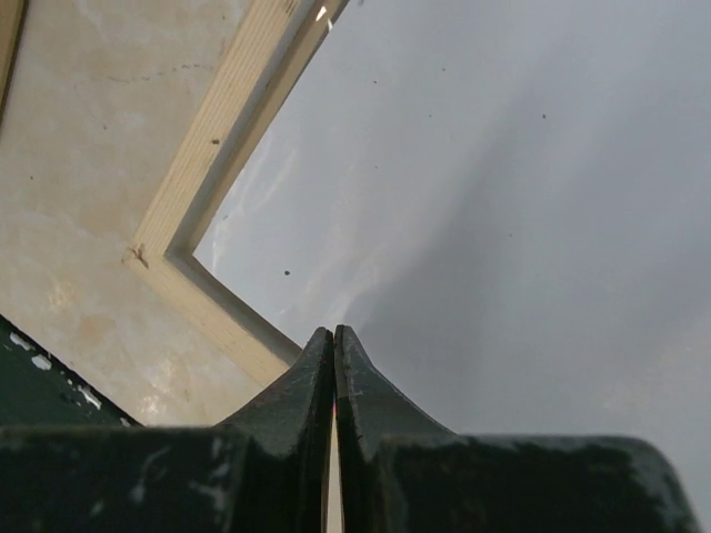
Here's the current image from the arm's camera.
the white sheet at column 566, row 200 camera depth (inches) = 5.8
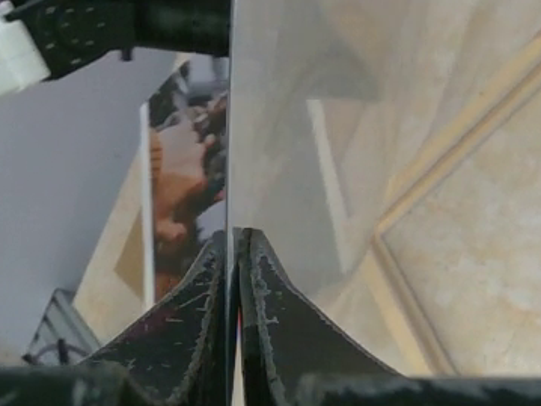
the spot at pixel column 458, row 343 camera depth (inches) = 17.4
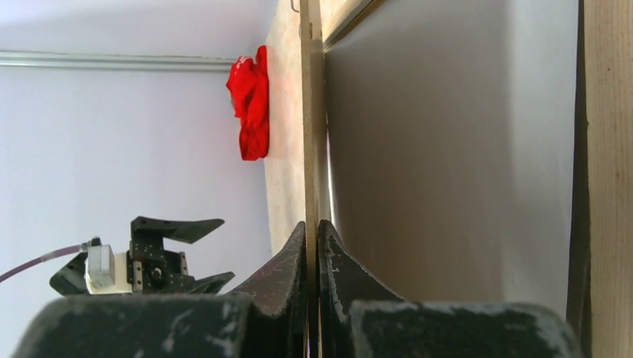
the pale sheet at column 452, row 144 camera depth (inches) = 8.6
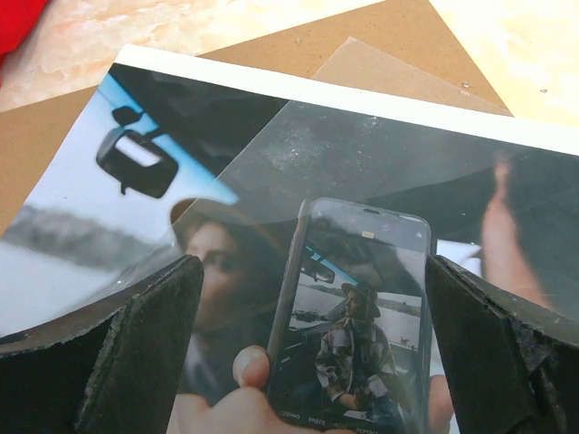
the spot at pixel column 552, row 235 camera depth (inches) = 7.2
